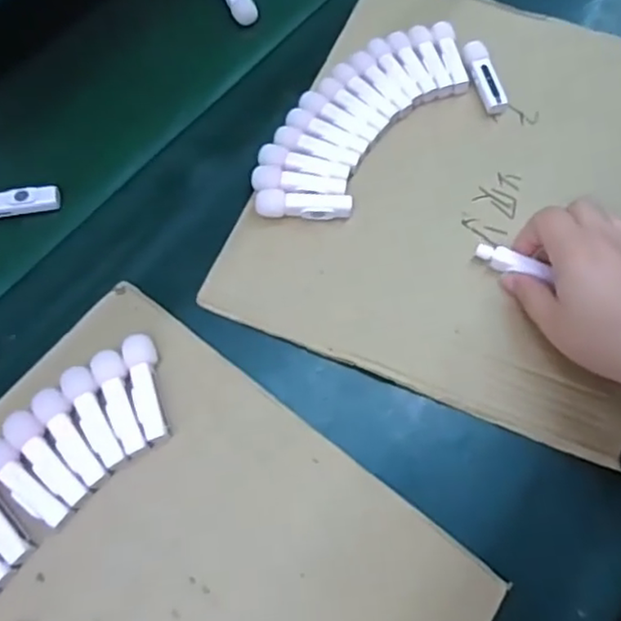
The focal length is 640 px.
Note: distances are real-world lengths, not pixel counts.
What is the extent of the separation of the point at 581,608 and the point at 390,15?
440 mm

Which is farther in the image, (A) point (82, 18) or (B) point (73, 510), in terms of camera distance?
(A) point (82, 18)

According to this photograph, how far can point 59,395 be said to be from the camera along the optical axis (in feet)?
1.248

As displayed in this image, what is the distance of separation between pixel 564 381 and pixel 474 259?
97 mm

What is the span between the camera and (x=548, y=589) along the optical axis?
0.359 meters

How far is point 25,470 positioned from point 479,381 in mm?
269

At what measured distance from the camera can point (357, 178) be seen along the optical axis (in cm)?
45.1

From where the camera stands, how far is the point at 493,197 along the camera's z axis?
17.67 inches

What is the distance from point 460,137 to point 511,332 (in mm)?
155

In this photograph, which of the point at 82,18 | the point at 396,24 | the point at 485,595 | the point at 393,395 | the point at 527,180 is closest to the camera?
the point at 485,595

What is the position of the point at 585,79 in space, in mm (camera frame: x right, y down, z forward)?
(219, -184, 488)

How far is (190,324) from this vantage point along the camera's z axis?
410mm

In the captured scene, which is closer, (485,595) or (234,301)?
(485,595)

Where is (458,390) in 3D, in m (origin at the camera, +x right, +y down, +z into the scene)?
(0.092, 0.048, 0.398)

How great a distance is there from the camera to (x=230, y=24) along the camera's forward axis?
1.711ft

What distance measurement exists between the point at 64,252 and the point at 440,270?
25.4 centimetres

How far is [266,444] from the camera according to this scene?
38.6 cm

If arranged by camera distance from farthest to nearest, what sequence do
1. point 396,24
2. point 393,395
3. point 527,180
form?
point 396,24 → point 527,180 → point 393,395

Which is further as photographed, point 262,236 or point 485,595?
point 262,236

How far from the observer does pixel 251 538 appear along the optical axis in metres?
0.368

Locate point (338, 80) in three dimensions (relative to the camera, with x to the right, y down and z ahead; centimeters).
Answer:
(2.2, -17.6, 46.9)

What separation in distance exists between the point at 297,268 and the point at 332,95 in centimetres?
14.0

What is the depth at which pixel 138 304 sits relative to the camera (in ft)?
1.362
